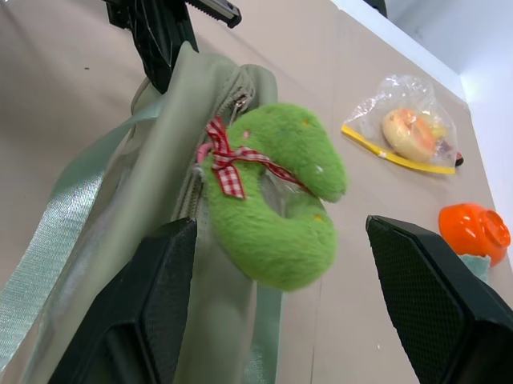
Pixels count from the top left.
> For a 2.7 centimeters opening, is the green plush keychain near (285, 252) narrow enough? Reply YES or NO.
NO.
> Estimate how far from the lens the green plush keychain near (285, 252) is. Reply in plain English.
Looks like 9.7 centimeters.
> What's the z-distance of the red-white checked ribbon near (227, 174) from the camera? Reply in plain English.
About 11.1 centimeters from the camera.
